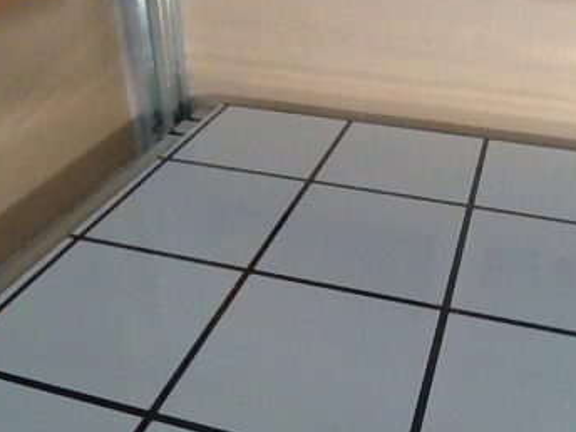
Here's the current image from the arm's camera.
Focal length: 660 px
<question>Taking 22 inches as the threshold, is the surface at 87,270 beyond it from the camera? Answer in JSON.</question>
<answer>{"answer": false}</answer>
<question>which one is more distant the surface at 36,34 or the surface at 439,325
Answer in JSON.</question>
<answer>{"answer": "surface at 36,34"}</answer>
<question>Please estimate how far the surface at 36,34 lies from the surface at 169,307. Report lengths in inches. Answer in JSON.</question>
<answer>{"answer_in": 9.0}</answer>
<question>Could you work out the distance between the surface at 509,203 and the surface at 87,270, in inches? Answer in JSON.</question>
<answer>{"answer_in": 9.5}</answer>
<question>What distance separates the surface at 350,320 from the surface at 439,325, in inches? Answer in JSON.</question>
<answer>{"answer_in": 1.6}</answer>
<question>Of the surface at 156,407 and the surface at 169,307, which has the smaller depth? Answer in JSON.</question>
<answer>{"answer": "surface at 156,407"}</answer>
